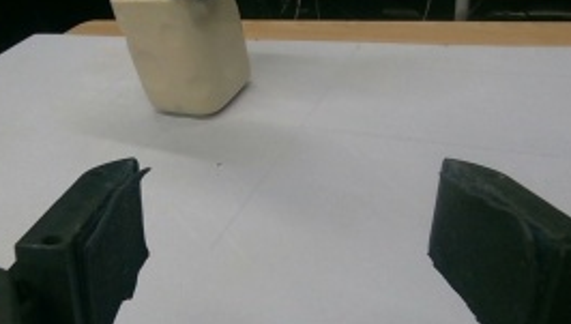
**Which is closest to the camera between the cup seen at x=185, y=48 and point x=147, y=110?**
the cup seen at x=185, y=48

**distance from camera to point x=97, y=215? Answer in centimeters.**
approx. 8 centimeters

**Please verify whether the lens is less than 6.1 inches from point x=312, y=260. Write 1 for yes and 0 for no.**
0

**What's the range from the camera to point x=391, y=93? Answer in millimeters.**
approx. 389 millimeters

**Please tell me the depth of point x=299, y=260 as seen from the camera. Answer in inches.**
approx. 10 inches

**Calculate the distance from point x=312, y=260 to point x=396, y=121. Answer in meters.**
approx. 0.14 meters

